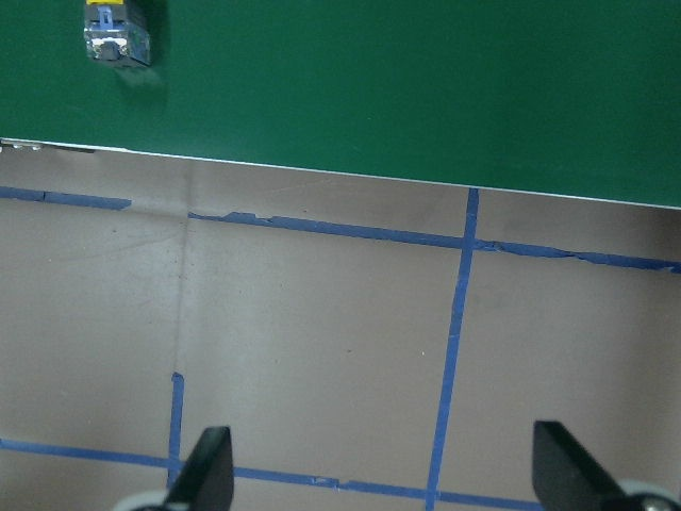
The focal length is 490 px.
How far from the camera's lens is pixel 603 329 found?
0.45m

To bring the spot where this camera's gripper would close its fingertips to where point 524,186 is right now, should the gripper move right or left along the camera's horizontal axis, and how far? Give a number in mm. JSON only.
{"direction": "right", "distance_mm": 121}

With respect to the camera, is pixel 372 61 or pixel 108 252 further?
pixel 108 252

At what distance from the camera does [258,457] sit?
468 mm

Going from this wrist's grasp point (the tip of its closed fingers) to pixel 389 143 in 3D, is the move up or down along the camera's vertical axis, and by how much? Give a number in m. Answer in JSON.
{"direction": "up", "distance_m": 0.139}

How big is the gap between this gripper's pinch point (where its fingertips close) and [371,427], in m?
0.32

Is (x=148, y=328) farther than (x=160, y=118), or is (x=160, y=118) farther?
(x=148, y=328)

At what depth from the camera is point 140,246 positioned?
1.459ft

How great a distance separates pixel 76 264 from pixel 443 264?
331mm

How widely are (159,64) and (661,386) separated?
0.51 m

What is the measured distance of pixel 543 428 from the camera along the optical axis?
13.9cm

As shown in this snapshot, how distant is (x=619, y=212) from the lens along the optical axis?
1.421ft

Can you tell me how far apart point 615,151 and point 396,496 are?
35.6 centimetres

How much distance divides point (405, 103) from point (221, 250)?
0.675 ft

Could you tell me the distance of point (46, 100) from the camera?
0.36 m

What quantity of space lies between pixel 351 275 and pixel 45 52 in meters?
0.29

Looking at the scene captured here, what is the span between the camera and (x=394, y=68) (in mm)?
355

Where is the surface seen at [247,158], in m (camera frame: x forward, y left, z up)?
(0.363, 0.070, 0.072)

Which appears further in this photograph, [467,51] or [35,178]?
[35,178]

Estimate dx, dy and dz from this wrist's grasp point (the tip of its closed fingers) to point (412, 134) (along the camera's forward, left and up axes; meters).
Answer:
(0.200, -0.039, 0.145)

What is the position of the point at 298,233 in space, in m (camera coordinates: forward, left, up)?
(0.441, 0.040, 0.019)

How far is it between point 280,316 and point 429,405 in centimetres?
16.0

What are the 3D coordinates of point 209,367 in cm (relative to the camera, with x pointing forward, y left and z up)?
(45.8, 12.4, -10.4)

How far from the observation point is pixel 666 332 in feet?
1.46

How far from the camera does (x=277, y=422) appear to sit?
46.3cm
